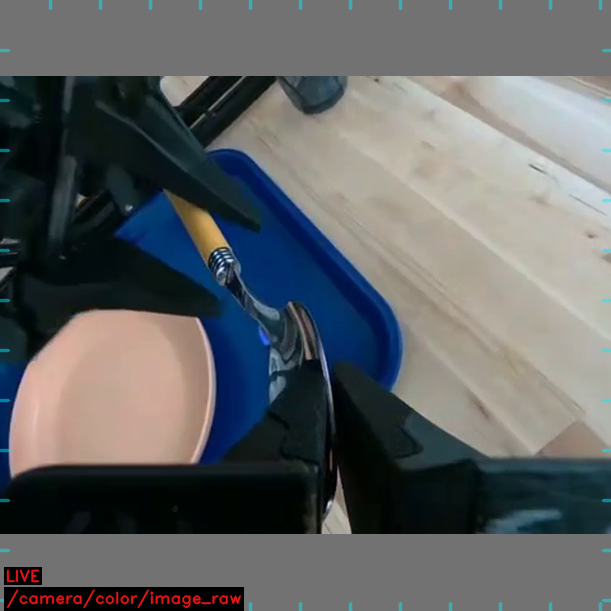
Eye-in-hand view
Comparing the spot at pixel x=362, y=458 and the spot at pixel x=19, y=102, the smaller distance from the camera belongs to the spot at pixel x=362, y=458.
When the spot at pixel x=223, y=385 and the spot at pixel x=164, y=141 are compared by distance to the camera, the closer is the spot at pixel x=164, y=141.
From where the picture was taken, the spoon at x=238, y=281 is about 15 cm away.
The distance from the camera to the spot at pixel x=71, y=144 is 14 cm.
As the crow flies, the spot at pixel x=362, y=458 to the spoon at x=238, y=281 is 9 cm.
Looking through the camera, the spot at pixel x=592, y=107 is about 35 cm away.
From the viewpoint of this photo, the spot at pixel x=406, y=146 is 41 cm away.
